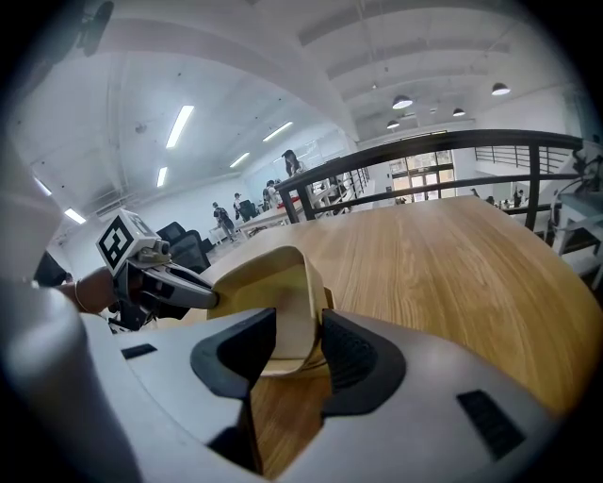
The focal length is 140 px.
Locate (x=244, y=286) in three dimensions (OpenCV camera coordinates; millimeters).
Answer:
(-81, 71, 200)

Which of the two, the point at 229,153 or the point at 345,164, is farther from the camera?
the point at 229,153

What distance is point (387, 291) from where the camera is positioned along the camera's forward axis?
0.695 ft

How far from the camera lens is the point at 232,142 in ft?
14.53

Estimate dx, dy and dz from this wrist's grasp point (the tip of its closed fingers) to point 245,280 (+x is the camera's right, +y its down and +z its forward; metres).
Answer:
(-0.071, 0.008, 0.091)

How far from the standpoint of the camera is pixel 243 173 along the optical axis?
5978 millimetres

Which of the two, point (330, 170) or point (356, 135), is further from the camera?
point (356, 135)

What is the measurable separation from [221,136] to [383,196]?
529.9 cm

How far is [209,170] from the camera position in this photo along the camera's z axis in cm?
518.3

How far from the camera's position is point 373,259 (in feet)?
0.99

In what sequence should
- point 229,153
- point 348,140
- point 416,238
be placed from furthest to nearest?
point 229,153
point 348,140
point 416,238

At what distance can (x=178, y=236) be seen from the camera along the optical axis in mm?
936

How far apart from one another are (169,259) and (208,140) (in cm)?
533.0

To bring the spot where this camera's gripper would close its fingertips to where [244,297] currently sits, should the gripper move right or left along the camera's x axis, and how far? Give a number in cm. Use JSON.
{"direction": "left", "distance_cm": 7.3}

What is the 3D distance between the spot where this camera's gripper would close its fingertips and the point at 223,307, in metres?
0.14

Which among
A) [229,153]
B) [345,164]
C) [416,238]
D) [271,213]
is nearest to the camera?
[416,238]

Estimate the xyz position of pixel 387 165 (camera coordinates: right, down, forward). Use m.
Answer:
(4.377, -3.628, 5.899)

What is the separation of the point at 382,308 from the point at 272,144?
6.28 m

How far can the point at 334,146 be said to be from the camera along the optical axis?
4556 mm

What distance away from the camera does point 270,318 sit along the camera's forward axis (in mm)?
92

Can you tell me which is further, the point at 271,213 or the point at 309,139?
the point at 309,139

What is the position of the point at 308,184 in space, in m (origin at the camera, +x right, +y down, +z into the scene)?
(0.059, -0.331, 0.828)

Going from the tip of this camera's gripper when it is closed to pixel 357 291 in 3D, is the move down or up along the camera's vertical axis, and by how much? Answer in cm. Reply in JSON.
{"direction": "down", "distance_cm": 4.3}

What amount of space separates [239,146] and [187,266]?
5683 mm

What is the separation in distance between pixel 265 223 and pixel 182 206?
5033 millimetres

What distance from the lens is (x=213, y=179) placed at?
537.3 cm

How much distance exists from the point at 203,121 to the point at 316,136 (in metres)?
3.69
